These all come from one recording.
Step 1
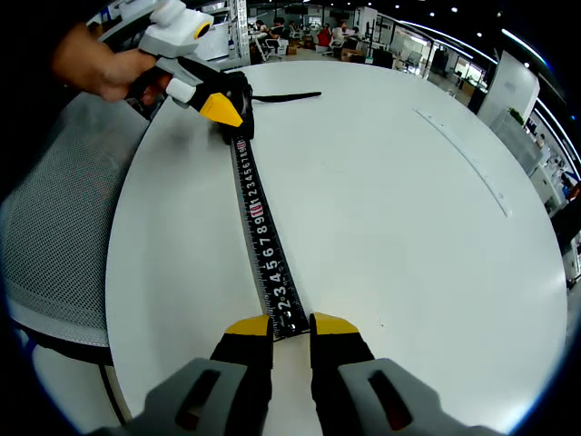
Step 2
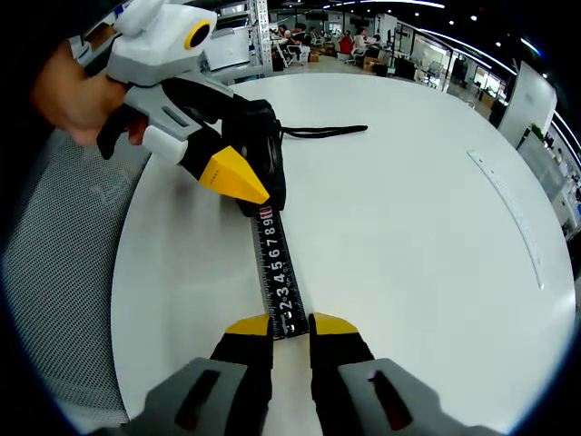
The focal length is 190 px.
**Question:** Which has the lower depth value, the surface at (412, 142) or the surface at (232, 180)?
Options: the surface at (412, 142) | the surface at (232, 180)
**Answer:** the surface at (232, 180)

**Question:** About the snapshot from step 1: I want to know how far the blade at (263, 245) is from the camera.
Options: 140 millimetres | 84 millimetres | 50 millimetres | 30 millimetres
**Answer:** 140 millimetres

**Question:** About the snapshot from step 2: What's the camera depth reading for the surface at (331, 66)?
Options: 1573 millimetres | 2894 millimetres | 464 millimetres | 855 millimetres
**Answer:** 2894 millimetres

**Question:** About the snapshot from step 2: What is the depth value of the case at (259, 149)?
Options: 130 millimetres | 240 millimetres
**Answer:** 130 millimetres

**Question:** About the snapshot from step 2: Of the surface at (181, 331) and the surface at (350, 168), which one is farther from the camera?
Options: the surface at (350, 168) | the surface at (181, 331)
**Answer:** the surface at (350, 168)

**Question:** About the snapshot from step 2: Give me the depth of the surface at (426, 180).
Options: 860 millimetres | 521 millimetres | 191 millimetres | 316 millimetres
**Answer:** 191 millimetres

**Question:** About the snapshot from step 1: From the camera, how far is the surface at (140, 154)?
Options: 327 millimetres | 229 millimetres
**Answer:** 229 millimetres

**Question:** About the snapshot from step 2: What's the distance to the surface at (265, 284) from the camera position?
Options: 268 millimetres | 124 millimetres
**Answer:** 124 millimetres

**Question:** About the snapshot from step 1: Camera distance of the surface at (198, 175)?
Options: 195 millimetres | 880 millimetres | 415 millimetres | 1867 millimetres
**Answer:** 195 millimetres

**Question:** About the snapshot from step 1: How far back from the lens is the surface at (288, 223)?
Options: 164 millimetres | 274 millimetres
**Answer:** 164 millimetres

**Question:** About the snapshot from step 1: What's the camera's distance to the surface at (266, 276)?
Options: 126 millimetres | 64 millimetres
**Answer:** 126 millimetres

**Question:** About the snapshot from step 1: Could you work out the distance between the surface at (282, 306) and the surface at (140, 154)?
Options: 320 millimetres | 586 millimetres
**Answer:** 320 millimetres

